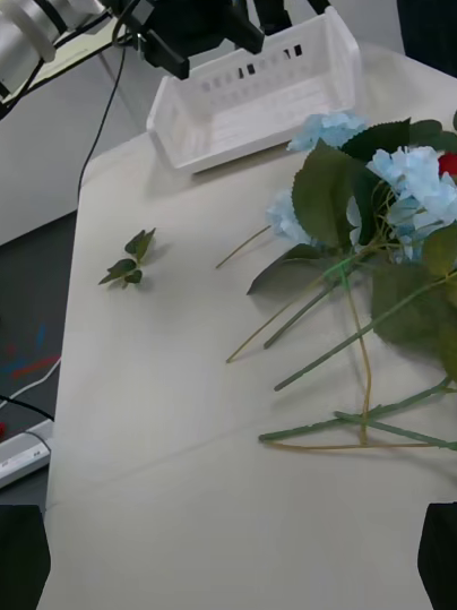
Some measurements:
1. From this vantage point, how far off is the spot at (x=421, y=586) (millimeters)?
304 millimeters
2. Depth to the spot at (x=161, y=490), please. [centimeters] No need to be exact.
42 centimeters
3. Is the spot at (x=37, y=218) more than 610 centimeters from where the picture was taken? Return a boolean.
false
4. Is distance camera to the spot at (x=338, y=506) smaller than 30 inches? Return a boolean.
true
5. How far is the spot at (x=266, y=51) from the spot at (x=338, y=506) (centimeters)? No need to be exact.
86 centimeters
